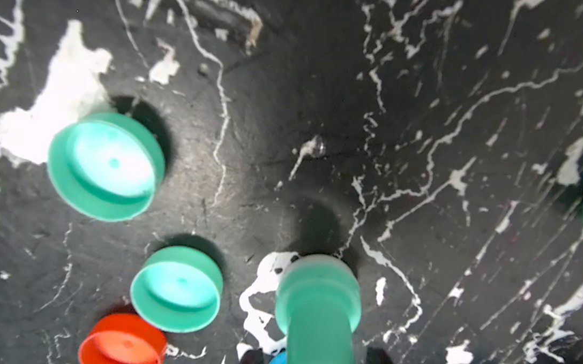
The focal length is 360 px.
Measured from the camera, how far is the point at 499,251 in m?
0.110

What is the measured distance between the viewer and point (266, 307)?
0.124 metres

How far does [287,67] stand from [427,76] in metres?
0.035

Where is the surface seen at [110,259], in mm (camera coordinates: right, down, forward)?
(-55, 22, 117)

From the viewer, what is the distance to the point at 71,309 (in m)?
0.127

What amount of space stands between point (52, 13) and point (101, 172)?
38 mm

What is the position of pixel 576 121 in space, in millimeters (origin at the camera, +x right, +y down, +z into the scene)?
(77, -15, 90)

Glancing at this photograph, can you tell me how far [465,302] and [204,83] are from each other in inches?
4.14

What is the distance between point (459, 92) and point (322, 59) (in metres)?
0.036

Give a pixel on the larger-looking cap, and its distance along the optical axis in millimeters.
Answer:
(105, 165), 101 millimeters

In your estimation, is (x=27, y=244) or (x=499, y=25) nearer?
(x=499, y=25)

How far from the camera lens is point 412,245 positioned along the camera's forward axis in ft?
0.360

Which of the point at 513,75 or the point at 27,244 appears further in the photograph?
the point at 27,244

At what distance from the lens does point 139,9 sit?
0.275 ft

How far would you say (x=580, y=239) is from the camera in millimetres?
106

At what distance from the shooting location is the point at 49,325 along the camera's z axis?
0.430ft

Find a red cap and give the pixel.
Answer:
(121, 357)

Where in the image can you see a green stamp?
[318, 326]

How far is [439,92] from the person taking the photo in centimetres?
8.8
